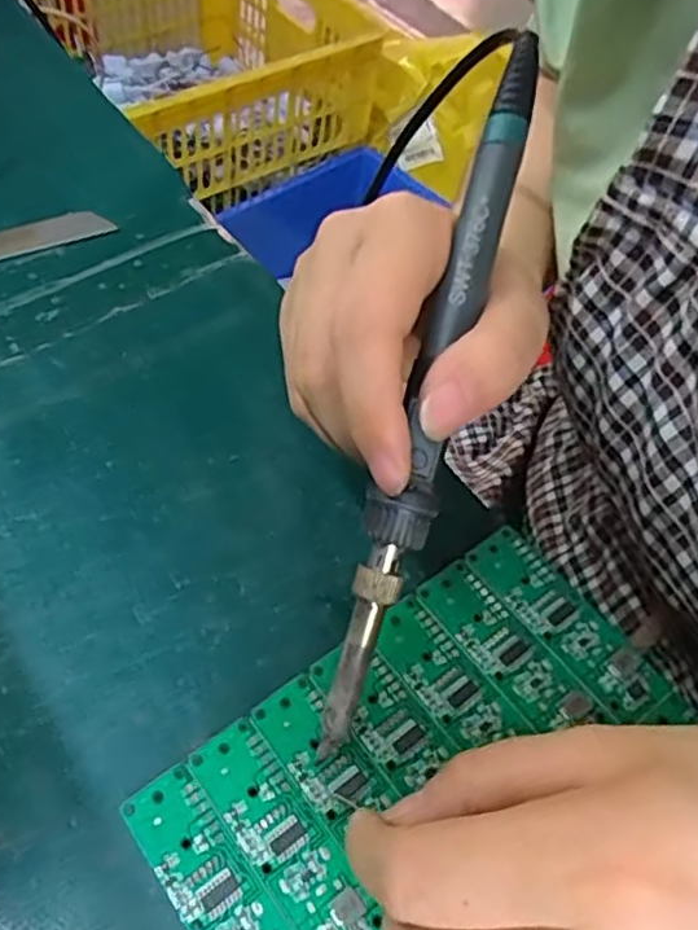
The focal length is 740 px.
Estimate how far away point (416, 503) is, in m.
0.193
